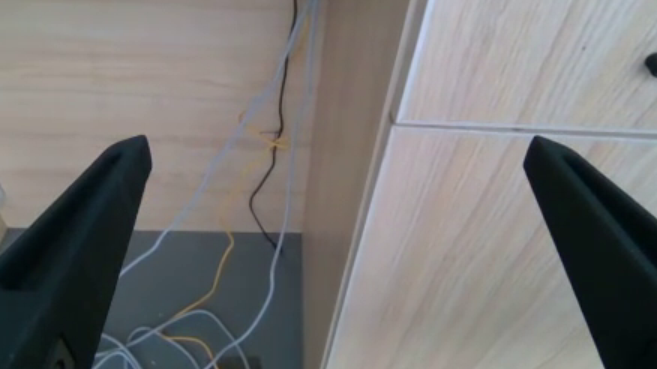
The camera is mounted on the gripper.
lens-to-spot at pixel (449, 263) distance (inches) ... 19.1
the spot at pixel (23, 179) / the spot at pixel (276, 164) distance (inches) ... 22.5
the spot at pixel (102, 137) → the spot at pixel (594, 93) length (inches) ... 37.1
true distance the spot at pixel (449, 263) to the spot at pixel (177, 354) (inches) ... 30.9
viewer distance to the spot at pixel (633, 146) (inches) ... 14.7
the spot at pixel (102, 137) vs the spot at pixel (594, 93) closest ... spot at pixel (594, 93)
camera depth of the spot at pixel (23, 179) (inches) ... 43.8
